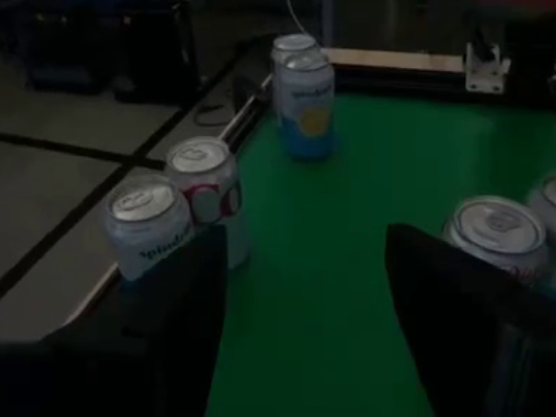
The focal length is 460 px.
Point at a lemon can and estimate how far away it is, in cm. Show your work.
Position in the image: (308, 75)
Endpoints: (306, 53), (306, 158)
Span in pixels = 158 − 53 = 105 px
Physical span ≈ 12.9 cm
Distance from the camera = focal length × physical span / span in pixels = 460 × 12.9 / 105 = 56.5 cm
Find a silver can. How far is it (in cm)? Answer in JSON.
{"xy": [494, 227], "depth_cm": 29.1}
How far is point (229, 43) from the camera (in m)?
3.42
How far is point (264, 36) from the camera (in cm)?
345.7
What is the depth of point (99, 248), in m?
1.73
